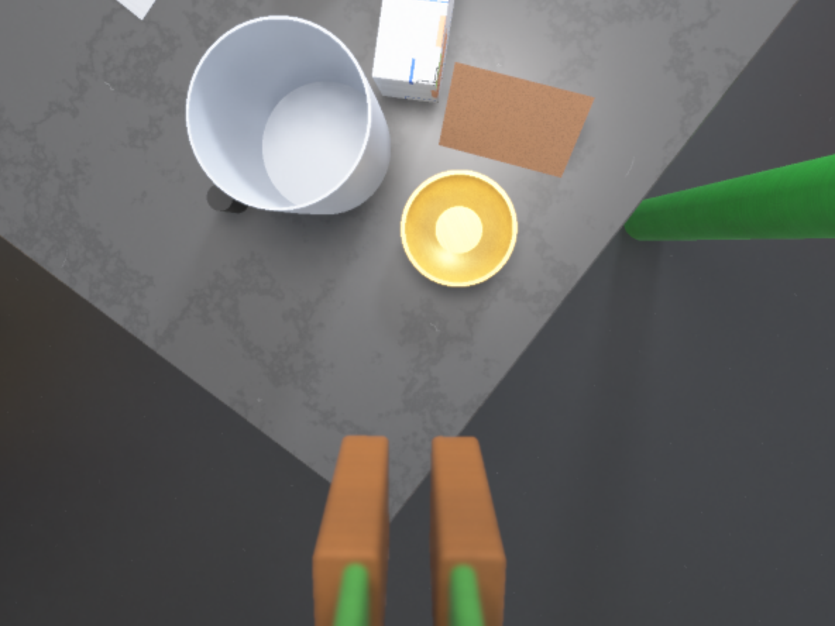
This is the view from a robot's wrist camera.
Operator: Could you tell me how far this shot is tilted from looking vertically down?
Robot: 8°.
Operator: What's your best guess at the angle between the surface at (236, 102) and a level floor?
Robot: 88°.
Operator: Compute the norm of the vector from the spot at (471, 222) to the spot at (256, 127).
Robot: 21.5 centimetres.
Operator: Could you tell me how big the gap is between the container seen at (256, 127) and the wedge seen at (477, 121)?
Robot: 4.4 centimetres.
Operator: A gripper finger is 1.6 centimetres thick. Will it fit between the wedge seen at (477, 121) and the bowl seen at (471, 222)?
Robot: Yep.
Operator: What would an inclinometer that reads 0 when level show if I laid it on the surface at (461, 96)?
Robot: 44°.
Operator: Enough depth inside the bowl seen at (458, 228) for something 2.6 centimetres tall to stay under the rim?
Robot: Yep.
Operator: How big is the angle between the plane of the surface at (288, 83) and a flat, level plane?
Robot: 87°.
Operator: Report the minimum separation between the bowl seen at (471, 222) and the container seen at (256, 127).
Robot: 3.4 centimetres.
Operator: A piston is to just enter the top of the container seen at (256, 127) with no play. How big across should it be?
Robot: 12.8 centimetres.
